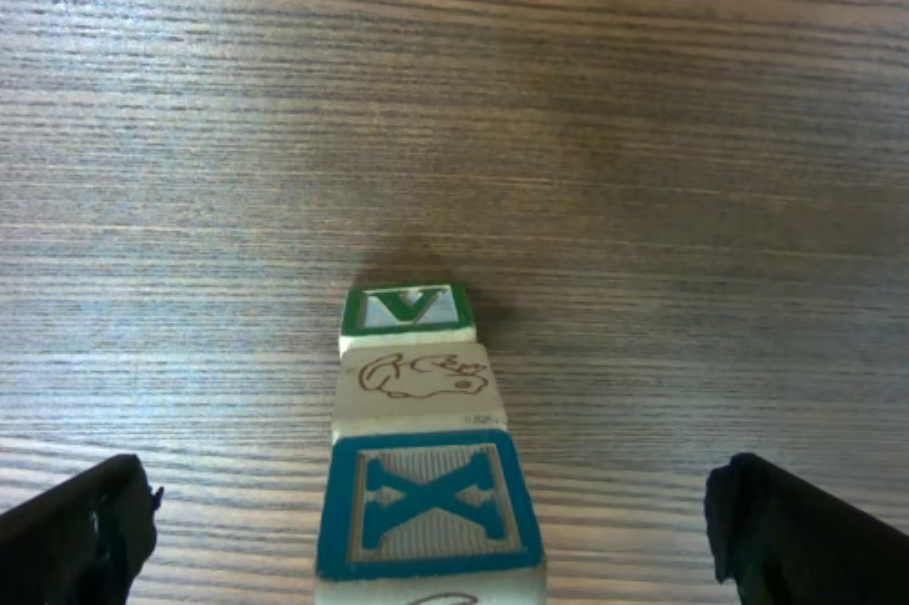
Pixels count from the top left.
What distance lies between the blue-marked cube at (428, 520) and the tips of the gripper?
1.5 cm

